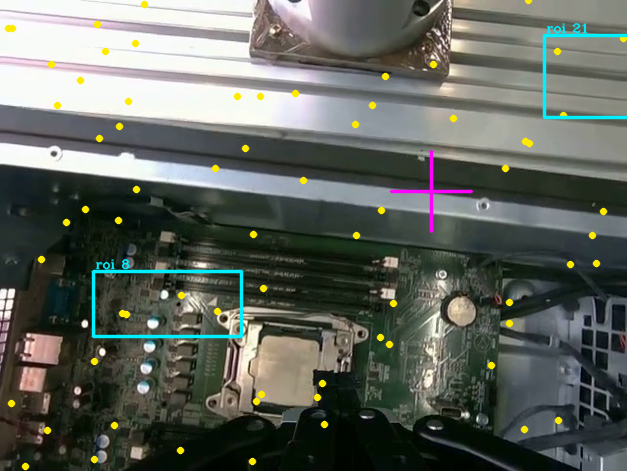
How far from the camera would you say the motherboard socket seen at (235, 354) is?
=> about 260 mm
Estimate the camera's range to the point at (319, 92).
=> about 316 mm
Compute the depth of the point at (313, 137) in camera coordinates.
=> about 316 mm
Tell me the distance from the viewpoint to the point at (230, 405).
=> about 255 mm
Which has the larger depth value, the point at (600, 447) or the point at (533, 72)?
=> the point at (533, 72)
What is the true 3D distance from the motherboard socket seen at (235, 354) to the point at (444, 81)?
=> about 269 mm
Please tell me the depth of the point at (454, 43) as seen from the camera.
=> about 316 mm
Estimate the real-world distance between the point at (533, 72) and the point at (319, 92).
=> about 178 mm
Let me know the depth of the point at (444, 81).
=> about 319 mm
